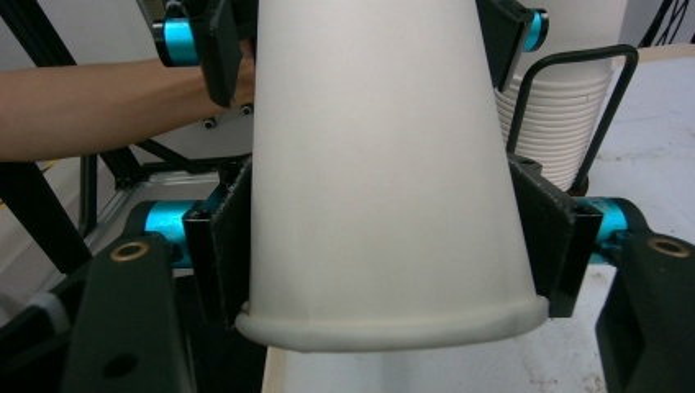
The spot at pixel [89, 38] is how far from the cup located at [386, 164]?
My estimate is 2964 millimeters.

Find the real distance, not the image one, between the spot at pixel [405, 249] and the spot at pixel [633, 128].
roughly 406 millimeters

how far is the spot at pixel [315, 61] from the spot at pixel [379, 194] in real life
Straight line: 32 millimeters.

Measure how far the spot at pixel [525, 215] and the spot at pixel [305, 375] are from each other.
I'd say 174 millimeters.

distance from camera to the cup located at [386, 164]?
The cup located at [386, 164] sits about 72 millimeters away.

